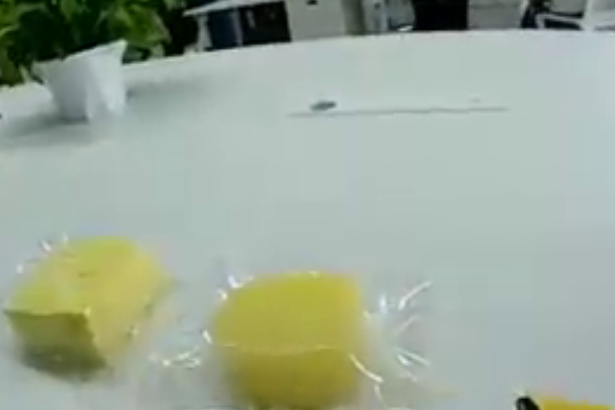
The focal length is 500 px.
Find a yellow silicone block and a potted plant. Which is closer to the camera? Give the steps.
Yellow silicone block: at (288, 333), depth ≈ 23.3 cm
Potted plant: at (64, 22), depth ≈ 76.6 cm
Depths: 23.3 < 76.6
Closer: yellow silicone block
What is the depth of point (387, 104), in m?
0.637
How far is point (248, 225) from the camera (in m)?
0.415
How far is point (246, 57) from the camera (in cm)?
113.8
